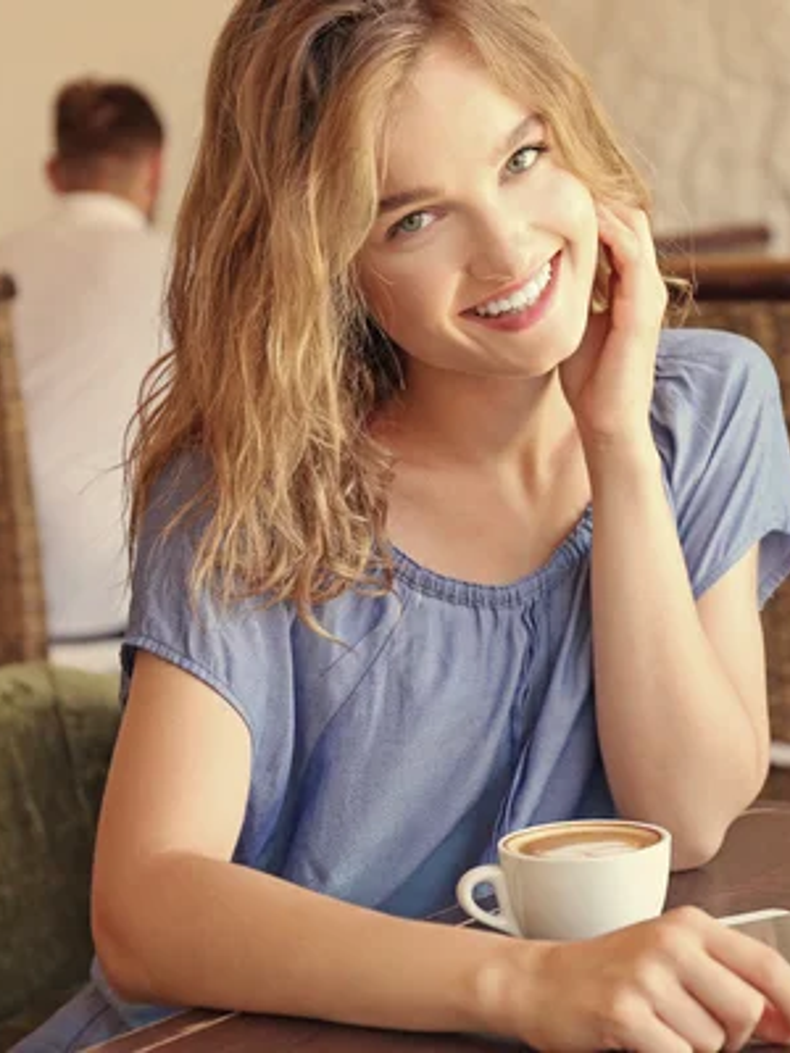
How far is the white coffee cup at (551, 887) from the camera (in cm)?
150.2
